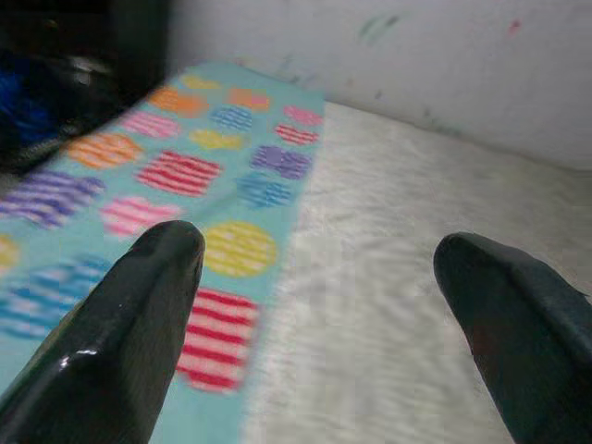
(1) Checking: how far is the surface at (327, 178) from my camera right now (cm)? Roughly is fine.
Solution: about 88 centimeters
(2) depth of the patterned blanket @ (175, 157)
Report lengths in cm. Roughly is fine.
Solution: about 77 centimeters
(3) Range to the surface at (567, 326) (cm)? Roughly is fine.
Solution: about 6 centimeters
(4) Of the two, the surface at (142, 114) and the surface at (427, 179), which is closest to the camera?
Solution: the surface at (142, 114)
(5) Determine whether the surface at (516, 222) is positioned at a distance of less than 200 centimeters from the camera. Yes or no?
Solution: yes
